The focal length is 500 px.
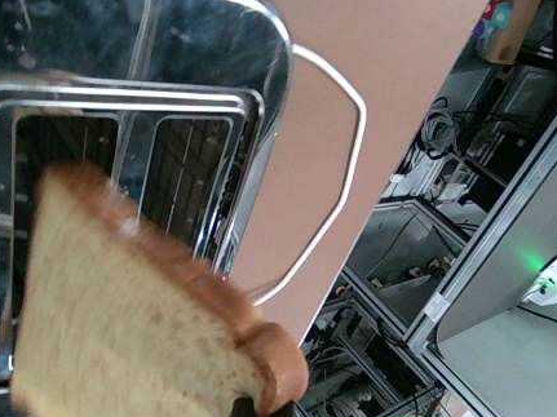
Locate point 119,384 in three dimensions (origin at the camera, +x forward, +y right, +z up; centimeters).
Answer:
(17.7, -5.7, -6.3)

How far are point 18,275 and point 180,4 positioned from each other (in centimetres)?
12.8

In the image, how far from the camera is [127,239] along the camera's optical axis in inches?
6.85

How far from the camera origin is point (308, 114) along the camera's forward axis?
0.524 m

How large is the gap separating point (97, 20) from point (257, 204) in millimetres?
404

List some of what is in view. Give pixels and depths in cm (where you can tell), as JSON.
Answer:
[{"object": "white power cord", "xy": [359, 132]}, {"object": "darker brown crust", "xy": [206, 283], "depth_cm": 16.3}]

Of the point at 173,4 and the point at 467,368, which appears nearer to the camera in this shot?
the point at 173,4

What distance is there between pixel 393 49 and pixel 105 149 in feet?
1.351

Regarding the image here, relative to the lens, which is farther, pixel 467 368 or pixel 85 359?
pixel 467 368

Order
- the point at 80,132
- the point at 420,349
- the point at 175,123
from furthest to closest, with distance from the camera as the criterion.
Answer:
the point at 420,349 > the point at 175,123 > the point at 80,132

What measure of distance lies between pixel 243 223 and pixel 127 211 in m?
0.097

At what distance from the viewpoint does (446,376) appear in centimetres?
138.7

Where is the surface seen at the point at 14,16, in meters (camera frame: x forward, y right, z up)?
(0.153, -0.077, 0.056)

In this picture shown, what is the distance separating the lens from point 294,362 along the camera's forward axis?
0.144m

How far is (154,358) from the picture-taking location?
16.5 centimetres

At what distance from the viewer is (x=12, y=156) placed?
0.589 ft

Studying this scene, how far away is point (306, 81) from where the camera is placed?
0.496 metres

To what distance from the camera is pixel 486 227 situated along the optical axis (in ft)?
4.023
